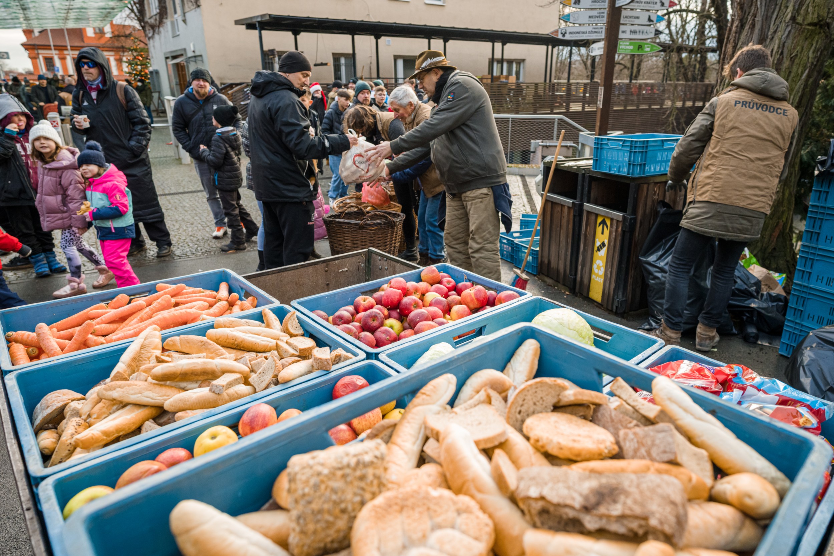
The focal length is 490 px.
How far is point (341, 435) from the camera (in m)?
1.752
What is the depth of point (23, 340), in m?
2.430
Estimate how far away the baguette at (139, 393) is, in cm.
179.6
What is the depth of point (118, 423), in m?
1.688
